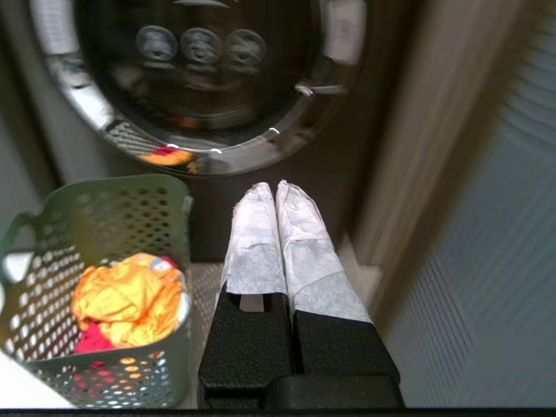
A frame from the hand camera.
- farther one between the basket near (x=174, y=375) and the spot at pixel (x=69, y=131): The spot at pixel (x=69, y=131)
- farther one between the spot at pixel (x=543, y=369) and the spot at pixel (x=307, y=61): The spot at pixel (x=307, y=61)
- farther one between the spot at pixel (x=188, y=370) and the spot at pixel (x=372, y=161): The spot at pixel (x=372, y=161)
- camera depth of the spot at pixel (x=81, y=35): 55 centimeters
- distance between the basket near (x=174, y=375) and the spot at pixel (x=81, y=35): 55 centimeters
